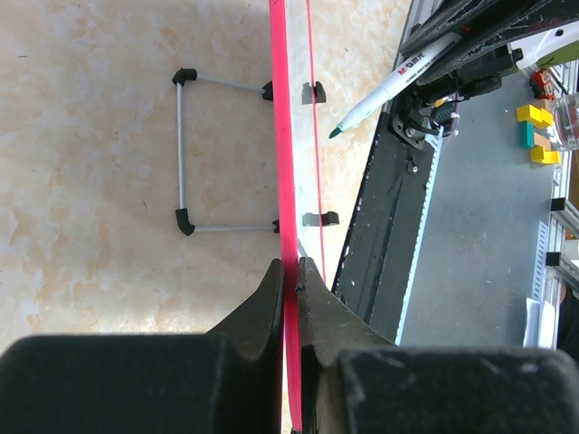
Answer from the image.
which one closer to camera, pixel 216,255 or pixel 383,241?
pixel 216,255
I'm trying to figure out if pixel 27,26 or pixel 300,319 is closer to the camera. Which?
pixel 300,319
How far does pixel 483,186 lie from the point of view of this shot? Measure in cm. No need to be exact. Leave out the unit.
67
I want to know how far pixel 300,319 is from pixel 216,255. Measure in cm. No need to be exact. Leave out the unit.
30
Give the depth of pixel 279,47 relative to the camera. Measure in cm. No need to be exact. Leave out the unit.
15
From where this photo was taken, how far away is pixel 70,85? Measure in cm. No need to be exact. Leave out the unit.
32
